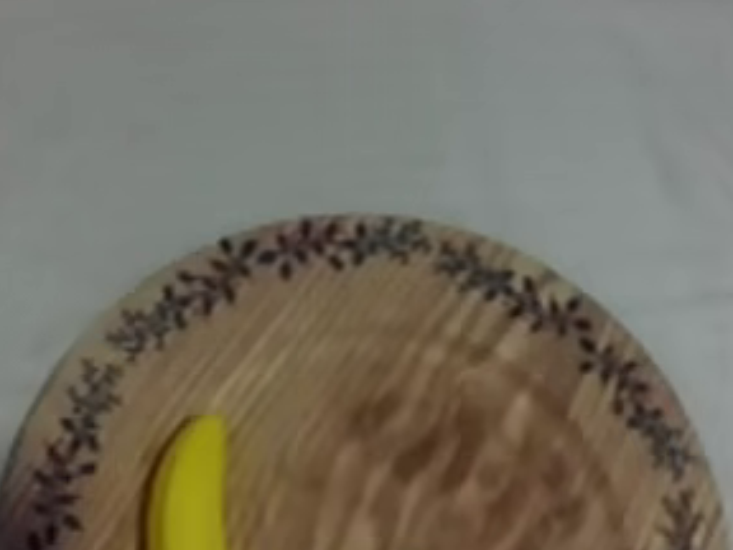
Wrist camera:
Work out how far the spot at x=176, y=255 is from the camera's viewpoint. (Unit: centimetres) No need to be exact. About 48cm.
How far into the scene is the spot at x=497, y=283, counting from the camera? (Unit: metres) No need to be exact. About 0.49m.
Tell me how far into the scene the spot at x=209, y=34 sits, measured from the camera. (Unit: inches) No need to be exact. About 21in.
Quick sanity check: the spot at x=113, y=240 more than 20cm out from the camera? Yes.
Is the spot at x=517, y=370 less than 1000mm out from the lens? Yes.
